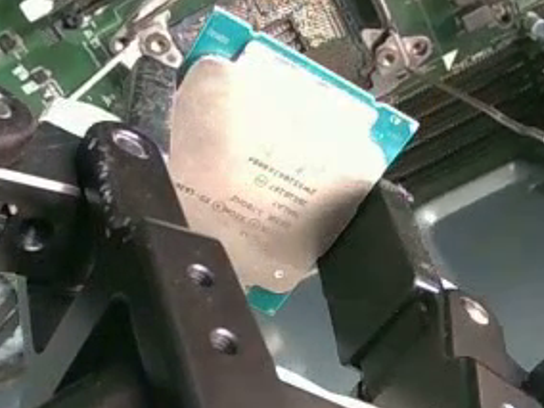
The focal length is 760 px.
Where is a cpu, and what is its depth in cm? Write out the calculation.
Pixel: (290, 159)
Edges: (168, 112), (347, 221)
Size in the image = sqrt((347 - 168)**2 + (221 - 112)**2) = 210 px
Actual size ~ 4.0 cm
Depth = focal length * actual size / size in the image = 760 * 4.0 / 210 = 14.5 cm
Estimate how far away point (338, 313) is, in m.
0.14
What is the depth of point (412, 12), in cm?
27.7
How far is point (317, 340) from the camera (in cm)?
28.7
